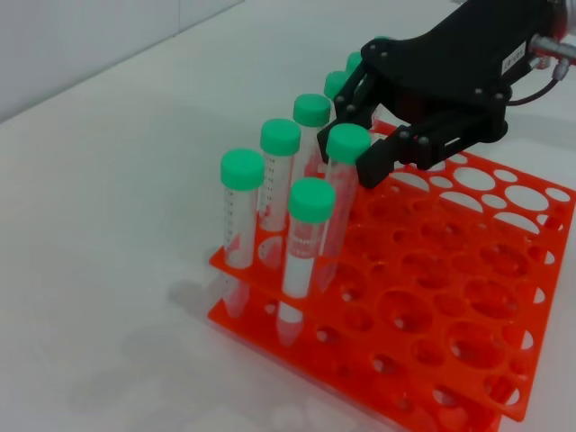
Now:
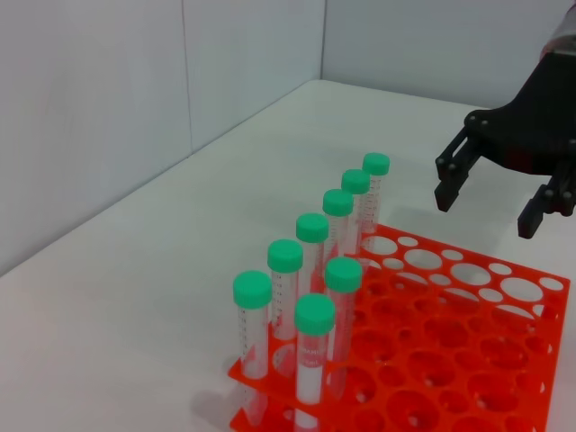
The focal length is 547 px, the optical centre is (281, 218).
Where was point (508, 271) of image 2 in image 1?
[514, 178]
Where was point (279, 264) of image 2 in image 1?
[273, 145]
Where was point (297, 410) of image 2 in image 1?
[281, 303]
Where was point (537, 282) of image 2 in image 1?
[543, 191]
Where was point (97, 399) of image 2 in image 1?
[66, 280]
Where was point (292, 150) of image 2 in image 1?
[289, 39]
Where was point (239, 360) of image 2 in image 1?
[222, 248]
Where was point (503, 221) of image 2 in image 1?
[509, 131]
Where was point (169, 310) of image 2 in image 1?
[148, 196]
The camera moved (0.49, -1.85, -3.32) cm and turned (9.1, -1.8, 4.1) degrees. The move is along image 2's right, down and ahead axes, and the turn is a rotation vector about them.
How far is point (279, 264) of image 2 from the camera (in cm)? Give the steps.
In image 1: (273, 145)
Lens distortion: small
With the camera's turn undone = (273, 145) rotated by (-9.1, 1.8, -4.1) degrees = (288, 232)
Disparity in y = 232 - 264 = -32 px
Pixels from centre = 232 - 218 = 14 px
Depth = (focal length * move down - pixels from centre * move ahead) / disparity = (547 * (-1.85) - 14 * (-3.32)) / (-32) = (-1011.95 - (-46.48)) / (-32) = -965.47 / (-32) = 30.2 cm
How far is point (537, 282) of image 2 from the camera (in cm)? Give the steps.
In image 1: (543, 191)
Lens distortion: small
With the camera's turn undone = (543, 191) rotated by (-9.1, 1.8, -4.1) degrees = (566, 259)
Disparity in x = 566 - 537 = 29 px
Pixels from centre = 566 - 281 = 285 px
Depth = (focal length * move right - pixels from centre * move ahead) / disparity = (547 * 0.49 - 285 * (-3.32)) / 29 = (268.03 - (-946.2)) / 29 = 1214.23 / 29 = 41.9 cm
